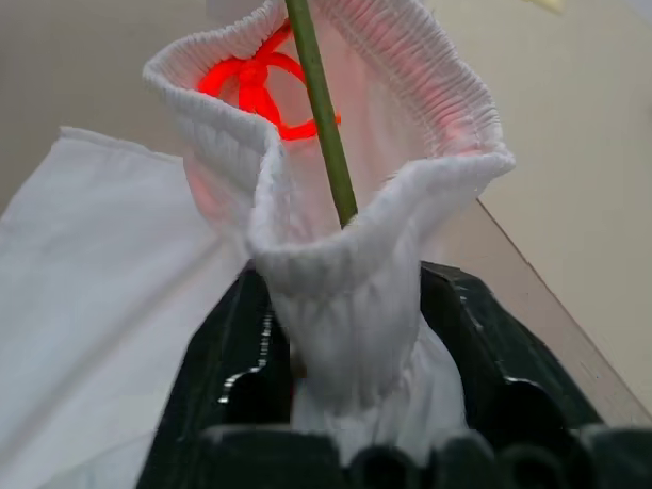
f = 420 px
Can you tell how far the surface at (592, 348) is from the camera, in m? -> About 0.303 m.
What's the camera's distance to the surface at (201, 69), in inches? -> About 4.1 in.
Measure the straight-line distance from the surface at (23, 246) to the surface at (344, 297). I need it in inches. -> About 9.0 in.
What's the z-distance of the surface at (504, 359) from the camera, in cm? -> About 6.2 cm.
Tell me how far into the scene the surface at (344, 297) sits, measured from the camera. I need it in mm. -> About 63 mm.
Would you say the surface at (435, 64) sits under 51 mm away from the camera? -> Nope.
